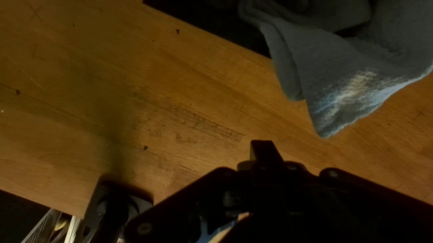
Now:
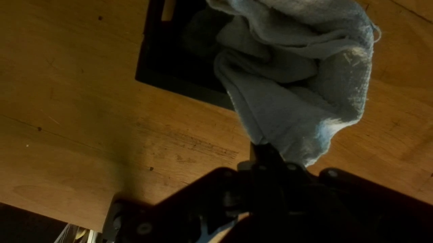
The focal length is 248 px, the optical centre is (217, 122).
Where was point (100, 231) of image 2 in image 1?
[82, 217]
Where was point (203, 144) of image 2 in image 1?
[207, 123]
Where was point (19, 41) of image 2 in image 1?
out of view
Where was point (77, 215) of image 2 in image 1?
[56, 197]
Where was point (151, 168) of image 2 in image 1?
[145, 147]
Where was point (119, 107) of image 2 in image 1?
[114, 73]
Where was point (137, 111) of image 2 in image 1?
[134, 78]
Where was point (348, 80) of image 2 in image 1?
[423, 19]
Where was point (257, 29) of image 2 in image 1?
out of view
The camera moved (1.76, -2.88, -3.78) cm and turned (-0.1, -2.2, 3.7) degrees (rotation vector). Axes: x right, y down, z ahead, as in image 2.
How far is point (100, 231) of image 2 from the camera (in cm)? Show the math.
Match in image 1: (82, 217)
Lens distortion: small
Corrected for the turn = (82, 217) rotated by (0.1, 2.2, -3.7) degrees = (100, 223)
Disparity in y = 223 - 231 = -8 px, too small to triangulate
Estimated depth ≈ 39.8 cm
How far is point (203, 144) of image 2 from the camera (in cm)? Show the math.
Match in image 1: (207, 123)
Lens distortion: small
Corrected for the turn = (207, 123) rotated by (0.1, 2.2, -3.7) degrees = (217, 123)
Disparity in y = 123 - 144 = -21 px
Pixels from centre = 123 - 122 = 1 px
Depth = (focal length × move down - pixels from centre × move ahead) / disparity = (248 × (-2.88) - 1 × (-3.78)) / (-21) = (-714.24 - (-3.78)) / (-21) = -710.46 / (-21) = 33.8 cm
